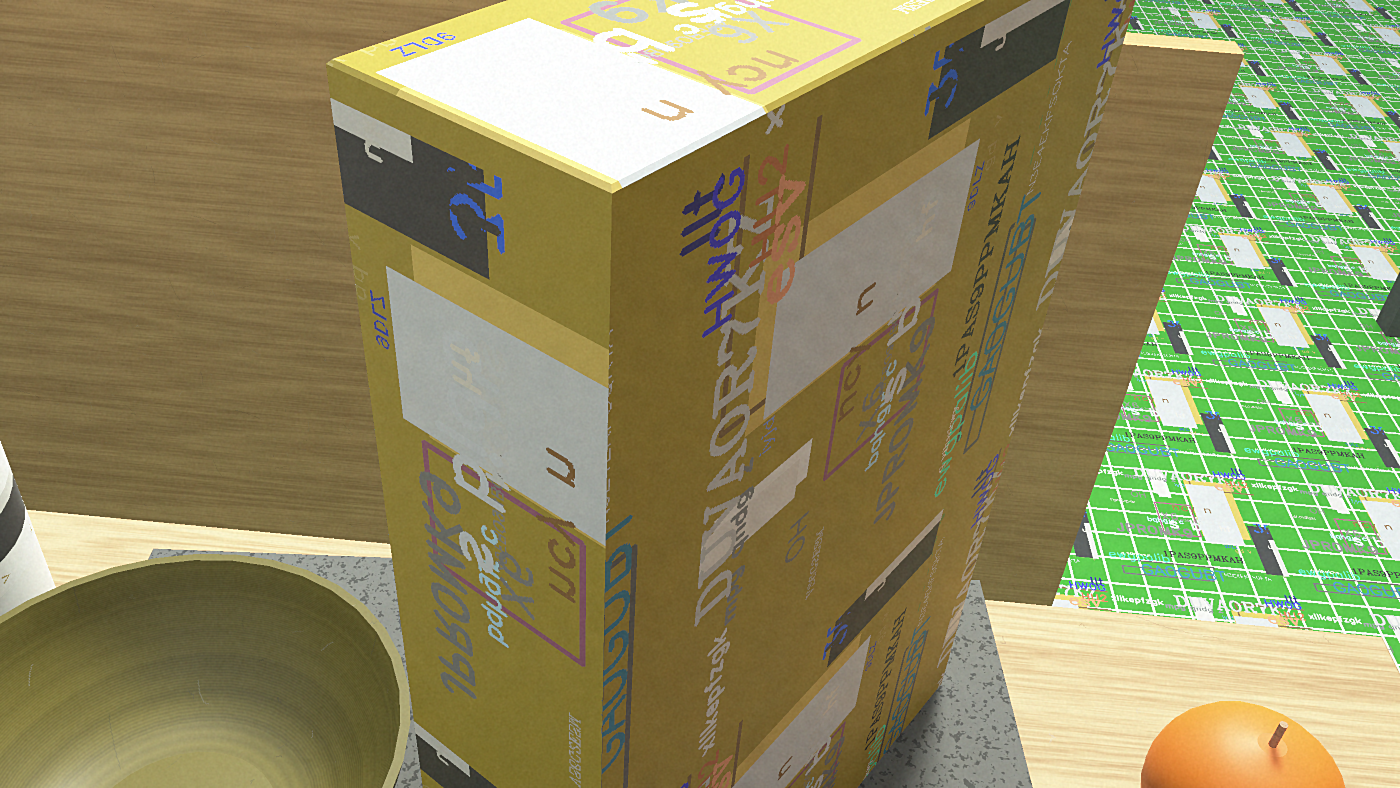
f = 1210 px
distance from camera to the spot at x=703, y=96? In m, please. Digits only.

0.184

Which one's further back, the spot at x=415, y=608 or the spot at x=197, y=608?

spot at x=197, y=608

Estimate how far from the lens the spot at x=320, y=602 is. In m, please. Digits only.

0.414

closest to cam between the spot at x=193, y=270 and the spot at x=984, y=301?

spot at x=984, y=301

Could you estimate how far the spot at x=772, y=693 is from the camera? In m, please. Digits only.

0.302

